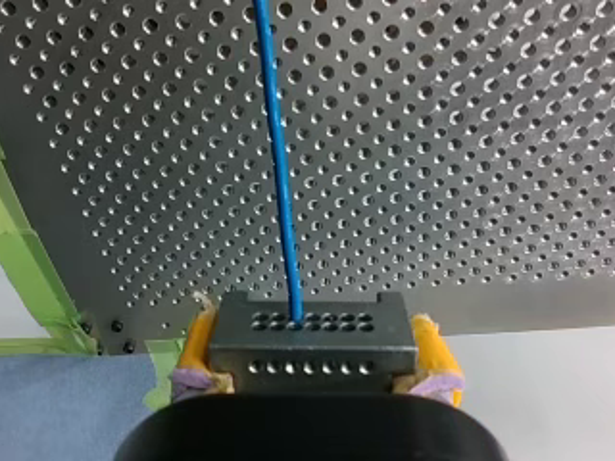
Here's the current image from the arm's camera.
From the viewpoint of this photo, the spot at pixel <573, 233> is 44 cm away.
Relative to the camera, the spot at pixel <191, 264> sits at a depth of 47 cm.
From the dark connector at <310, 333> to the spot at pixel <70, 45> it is 31 cm.
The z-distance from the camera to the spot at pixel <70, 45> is 35 cm.
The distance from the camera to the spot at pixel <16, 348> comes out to 55 cm.
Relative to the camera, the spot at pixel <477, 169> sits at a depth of 40 cm.
